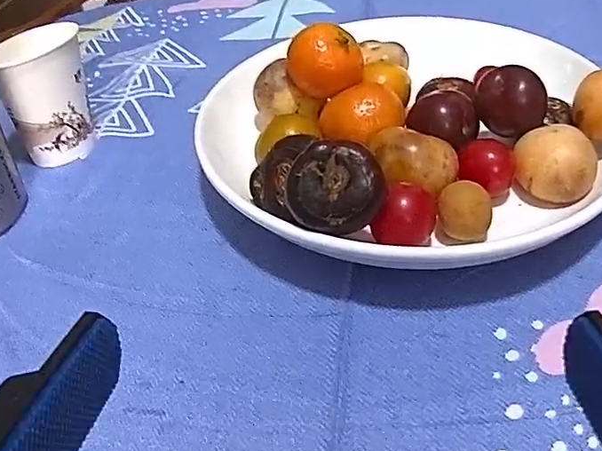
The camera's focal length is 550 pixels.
From the plate seen at x=439, y=44, how far is the orange seen at x=327, y=60?
(A) 28.1 centimeters
(B) 13.2 centimeters
(C) 2.9 centimeters
(D) 6.2 centimeters

B

Camera distance of the orange seen at x=327, y=60?
(A) 29.8 centimeters
(B) 60.8 centimeters

A

Tell me if the orange seen at x=327, y=60 would slide into a 6 centimeters opening without touching the sides.
(A) No
(B) Yes

B

Tell me the distance from the viewpoint to the plate.
(A) 23.4 centimeters
(B) 39.7 centimeters

B

